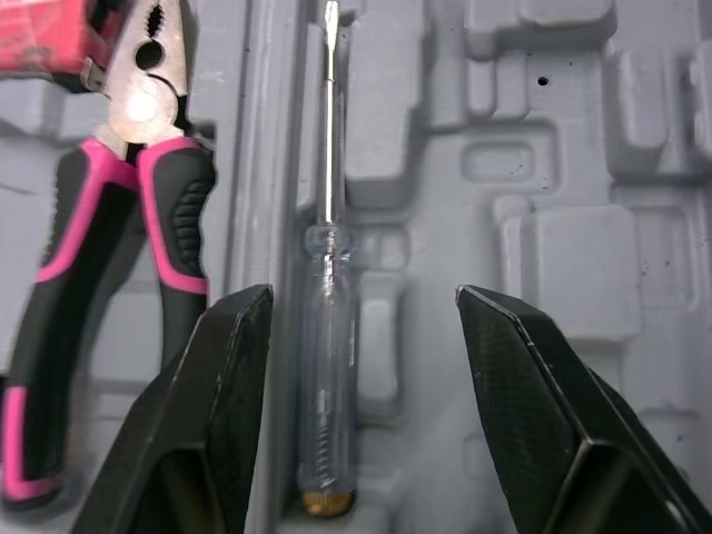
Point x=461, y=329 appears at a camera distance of 0.104 meters.
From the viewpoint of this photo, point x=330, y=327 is 0.110 meters away.
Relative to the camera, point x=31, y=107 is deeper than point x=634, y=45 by 0.035 meters.
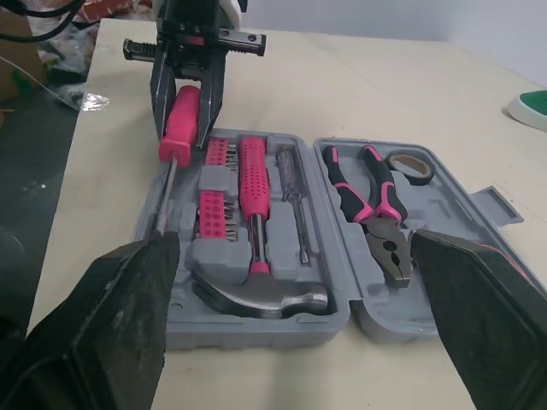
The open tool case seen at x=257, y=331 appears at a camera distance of 0.166 meters.
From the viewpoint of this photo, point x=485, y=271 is 0.068 meters away.
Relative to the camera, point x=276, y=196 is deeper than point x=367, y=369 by 0.086 meters.
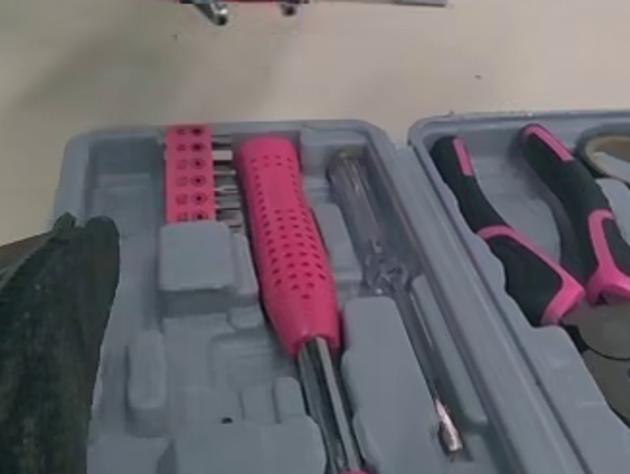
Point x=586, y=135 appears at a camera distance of 0.320 meters.
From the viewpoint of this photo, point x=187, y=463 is 0.186 meters away.
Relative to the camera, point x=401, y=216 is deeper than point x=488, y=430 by 0.061 meters.
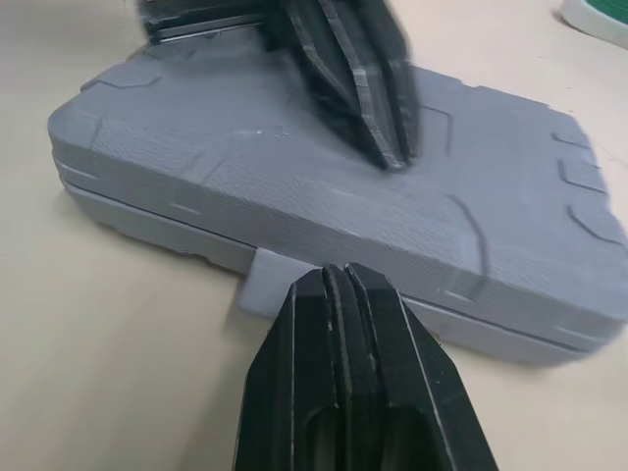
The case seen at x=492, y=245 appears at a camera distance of 0.105 meters.
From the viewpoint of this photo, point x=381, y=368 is 0.060 meters away.
